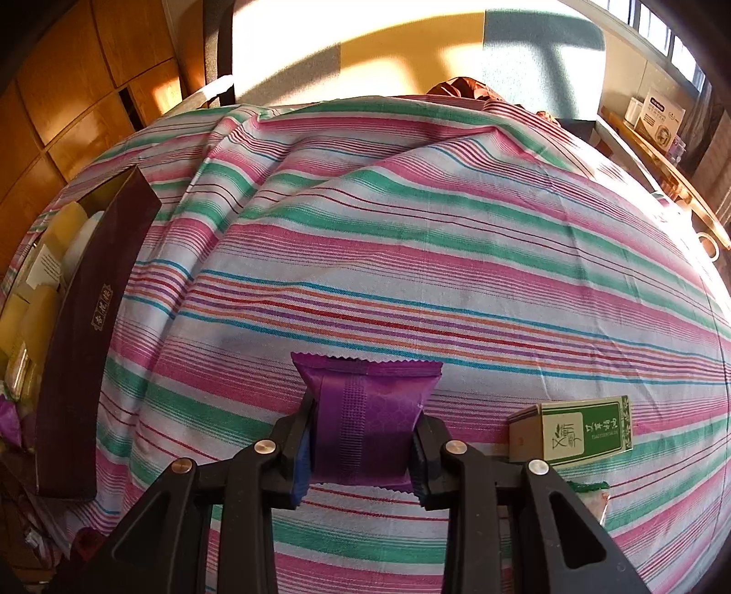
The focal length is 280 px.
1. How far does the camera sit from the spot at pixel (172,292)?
6.2 inches.
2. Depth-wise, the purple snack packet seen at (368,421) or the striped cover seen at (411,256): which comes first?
The purple snack packet.
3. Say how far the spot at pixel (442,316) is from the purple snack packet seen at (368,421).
3.1 inches.
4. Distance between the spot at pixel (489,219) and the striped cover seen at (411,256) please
3.0 inches.
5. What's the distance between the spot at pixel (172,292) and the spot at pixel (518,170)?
12.4 inches.
